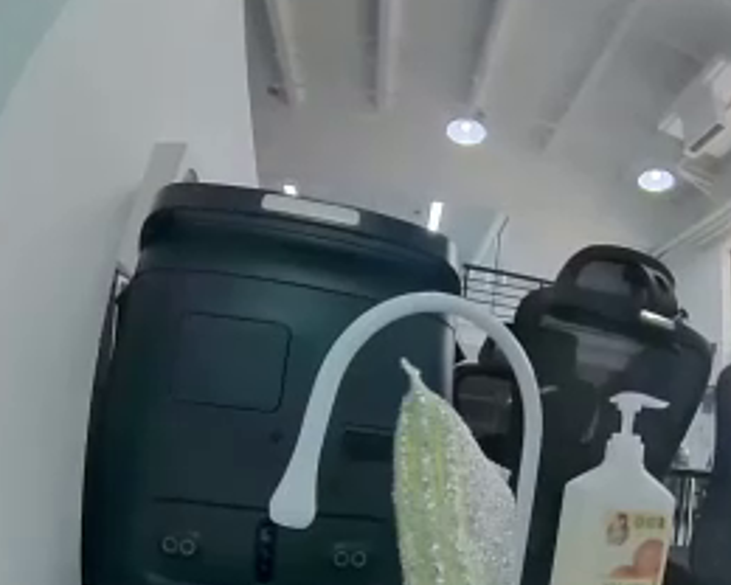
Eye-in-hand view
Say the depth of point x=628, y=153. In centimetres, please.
585.0 cm

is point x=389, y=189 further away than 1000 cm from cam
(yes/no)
No

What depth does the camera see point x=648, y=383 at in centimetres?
72.7 cm

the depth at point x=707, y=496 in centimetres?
81.0 cm

